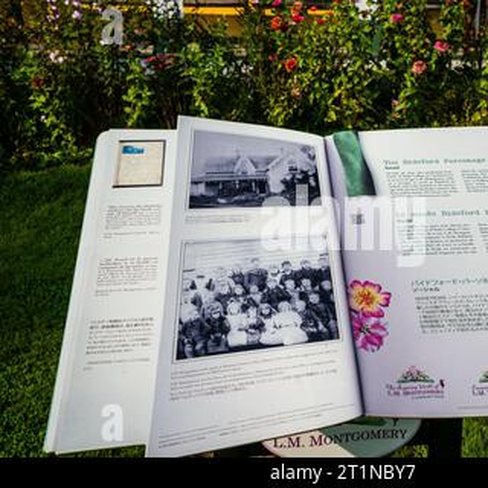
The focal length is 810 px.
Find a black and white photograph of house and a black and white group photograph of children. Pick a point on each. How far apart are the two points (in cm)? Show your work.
Black and white photograph of house: pixel (250, 171), depth ≈ 124.4 cm
Black and white group photograph of children: pixel (252, 298), depth ≈ 111.9 cm
Offset in the image plane ≈ 18.7 cm
Depth offset = 124.4 - 111.9 = 12.5 cm
Straight-line distance = √(offset in the image plane² + depth offset²) = √(18.7² + 12.5²) = 22.5 cm
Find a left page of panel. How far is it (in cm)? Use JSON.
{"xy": [250, 295], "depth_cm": 112.1}
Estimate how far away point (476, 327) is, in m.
1.127
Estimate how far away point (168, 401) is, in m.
1.014
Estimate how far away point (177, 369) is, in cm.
104.2
